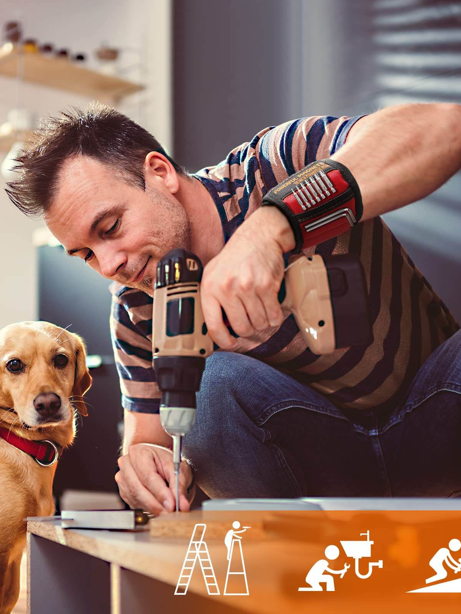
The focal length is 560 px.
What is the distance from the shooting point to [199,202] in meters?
1.15

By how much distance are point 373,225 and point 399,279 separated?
0.13m

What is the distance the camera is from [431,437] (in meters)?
1.03

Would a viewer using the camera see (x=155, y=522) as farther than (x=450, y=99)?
No

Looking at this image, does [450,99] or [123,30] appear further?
[123,30]

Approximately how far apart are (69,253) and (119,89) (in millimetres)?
2406

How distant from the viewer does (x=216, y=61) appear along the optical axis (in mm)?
2521

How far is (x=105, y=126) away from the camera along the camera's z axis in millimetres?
1068

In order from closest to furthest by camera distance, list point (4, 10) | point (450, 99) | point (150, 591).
point (150, 591)
point (450, 99)
point (4, 10)

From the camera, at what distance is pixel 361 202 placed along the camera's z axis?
0.81 metres

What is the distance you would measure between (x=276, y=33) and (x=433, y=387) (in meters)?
1.67

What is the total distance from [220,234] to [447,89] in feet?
3.46

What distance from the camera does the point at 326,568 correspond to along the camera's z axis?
2.18 feet

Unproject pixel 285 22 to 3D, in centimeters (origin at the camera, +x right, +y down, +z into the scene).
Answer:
(22, -113, 221)

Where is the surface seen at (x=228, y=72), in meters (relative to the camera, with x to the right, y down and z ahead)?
(-0.01, -0.97, 2.31)

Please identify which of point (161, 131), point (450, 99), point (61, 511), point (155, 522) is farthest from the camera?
point (161, 131)

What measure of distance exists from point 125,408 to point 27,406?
245 mm

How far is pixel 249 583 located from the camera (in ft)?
1.96

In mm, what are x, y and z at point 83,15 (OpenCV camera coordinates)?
(-707, -1402, 2684)

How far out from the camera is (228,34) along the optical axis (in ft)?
7.75

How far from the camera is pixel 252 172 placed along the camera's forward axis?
1.13 metres

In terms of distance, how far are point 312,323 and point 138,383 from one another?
572 millimetres

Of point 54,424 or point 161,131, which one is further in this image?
point 161,131
